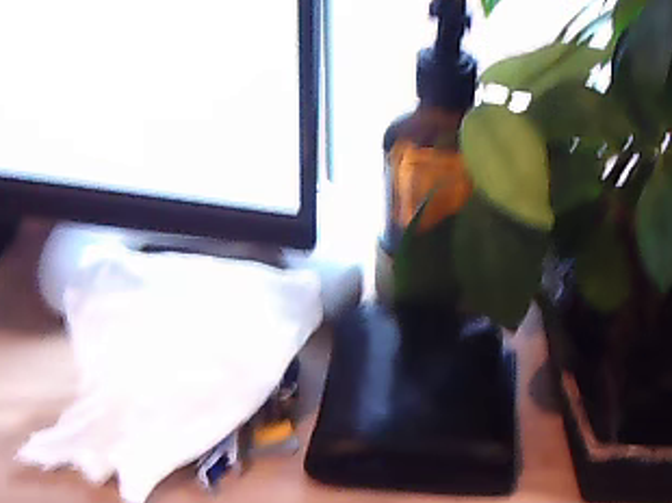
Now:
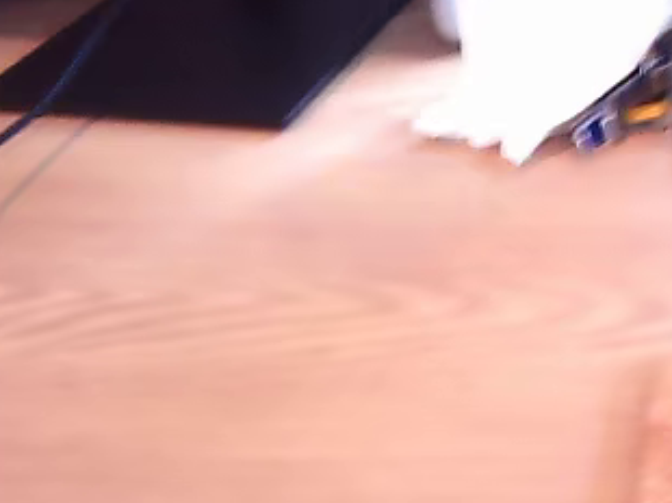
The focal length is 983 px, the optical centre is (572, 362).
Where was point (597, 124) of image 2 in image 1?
[224, 461]
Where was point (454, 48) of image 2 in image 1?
[59, 325]
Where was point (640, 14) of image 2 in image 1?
[267, 349]
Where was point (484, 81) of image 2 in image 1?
[107, 408]
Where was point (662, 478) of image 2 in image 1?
out of view
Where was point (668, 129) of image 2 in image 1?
[296, 453]
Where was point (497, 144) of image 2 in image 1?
[113, 477]
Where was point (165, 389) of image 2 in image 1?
out of view
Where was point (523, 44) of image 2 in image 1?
[143, 372]
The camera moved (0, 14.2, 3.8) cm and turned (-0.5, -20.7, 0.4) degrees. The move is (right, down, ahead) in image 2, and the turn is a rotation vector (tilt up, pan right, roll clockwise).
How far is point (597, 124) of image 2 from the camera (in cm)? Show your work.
Same point in image 1: (224, 461)
Lens distortion: small
Without the rotation = (224, 461) rotated by (0.5, 20.7, -0.4) degrees = (593, 448)
Parallax in y = 448 − 124 = 324 px
Pixels from centre = 448 − 362 = 86 px
Depth = (focal length × move down − pixels from centre × move ahead) ÷ parallax = (983 × 14.2 − 86 × 3.8) ÷ 324 = (13958.6 − 326.8) ÷ 324 = 13631.8 ÷ 324 = 42.1 cm
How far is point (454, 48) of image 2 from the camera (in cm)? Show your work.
Same point in image 1: (59, 325)
Lens distortion: small
Without the rotation = (59, 325) rotated by (0.5, 20.7, -0.4) degrees = (453, 323)
Parallax in y = 323 − 48 = 275 px
Pixels from centre = 323 − 362 = -39 px
Depth = (focal length × move down − pixels from centre × move ahead) ÷ parallax = (983 × 14.2 − (-39) × 3.8) ÷ 275 = (13958.6 − (-148.2)) ÷ 275 = 14106.8 ÷ 275 = 51.3 cm
